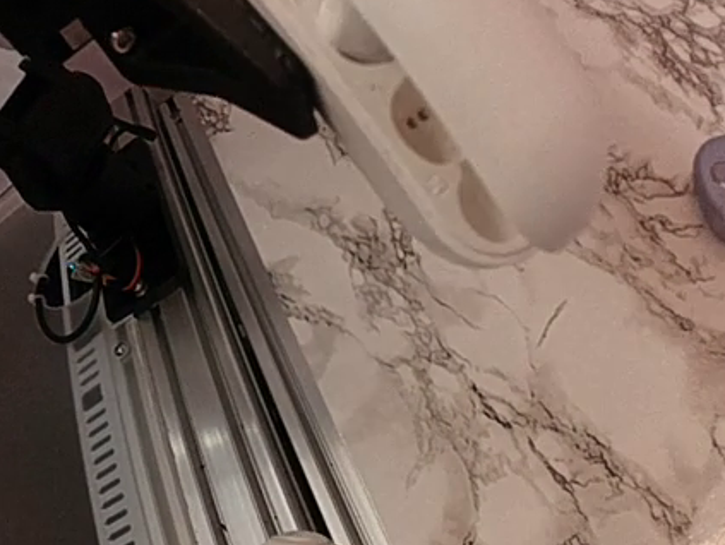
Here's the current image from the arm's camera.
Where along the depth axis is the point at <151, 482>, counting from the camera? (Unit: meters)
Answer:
0.316 meters.
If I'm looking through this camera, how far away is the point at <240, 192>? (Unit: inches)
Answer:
16.8 inches.
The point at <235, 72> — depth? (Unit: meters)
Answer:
0.089 meters.
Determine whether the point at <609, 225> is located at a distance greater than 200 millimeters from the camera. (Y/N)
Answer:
Y.
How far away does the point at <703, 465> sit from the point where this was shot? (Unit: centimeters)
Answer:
22.4 centimeters.
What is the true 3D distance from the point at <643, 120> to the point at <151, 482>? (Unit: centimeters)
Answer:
36.7 centimeters.
